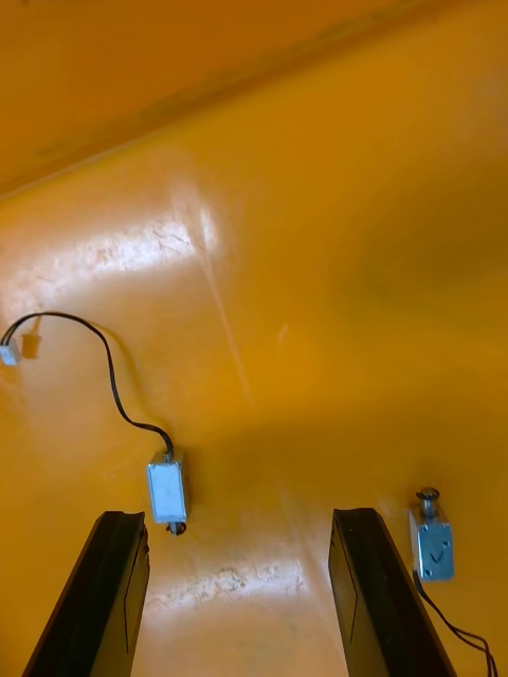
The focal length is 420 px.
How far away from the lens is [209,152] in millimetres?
128

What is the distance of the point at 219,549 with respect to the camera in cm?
14.8

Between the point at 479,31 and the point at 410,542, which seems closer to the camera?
the point at 479,31

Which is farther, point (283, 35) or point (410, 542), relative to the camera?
point (410, 542)

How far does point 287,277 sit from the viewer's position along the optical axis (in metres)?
0.131

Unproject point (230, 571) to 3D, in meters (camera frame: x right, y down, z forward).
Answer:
(-0.005, 0.088, 0.149)

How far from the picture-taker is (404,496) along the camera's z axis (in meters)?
0.138

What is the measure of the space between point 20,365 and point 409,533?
146mm

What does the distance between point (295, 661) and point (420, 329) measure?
0.430 ft

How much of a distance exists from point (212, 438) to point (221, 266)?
58mm

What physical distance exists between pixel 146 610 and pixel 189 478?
0.059 m

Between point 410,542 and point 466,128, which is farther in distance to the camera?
point 410,542

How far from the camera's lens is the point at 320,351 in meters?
0.134

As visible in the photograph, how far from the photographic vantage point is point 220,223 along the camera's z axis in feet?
0.429

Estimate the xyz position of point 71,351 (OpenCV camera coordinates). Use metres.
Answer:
(-0.059, 0.008, 0.142)

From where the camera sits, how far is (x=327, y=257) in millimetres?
129

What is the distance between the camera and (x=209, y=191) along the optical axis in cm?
12.9

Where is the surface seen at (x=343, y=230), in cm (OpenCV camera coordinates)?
(3.1, -3.0, 12.7)

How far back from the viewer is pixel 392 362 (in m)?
0.132

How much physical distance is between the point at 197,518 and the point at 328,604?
0.056 m

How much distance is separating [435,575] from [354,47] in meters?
0.166
